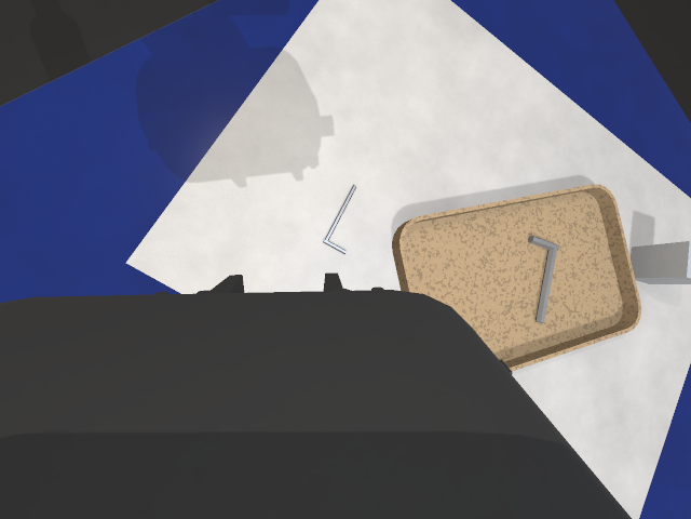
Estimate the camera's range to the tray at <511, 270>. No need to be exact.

About 11 inches.

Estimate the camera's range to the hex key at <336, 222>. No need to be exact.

About 10 inches.

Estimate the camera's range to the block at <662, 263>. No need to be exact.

About 11 inches.

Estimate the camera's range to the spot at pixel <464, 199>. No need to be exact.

About 11 inches.

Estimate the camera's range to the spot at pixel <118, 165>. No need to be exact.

About 9 inches.

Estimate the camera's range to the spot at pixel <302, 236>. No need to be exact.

About 10 inches.

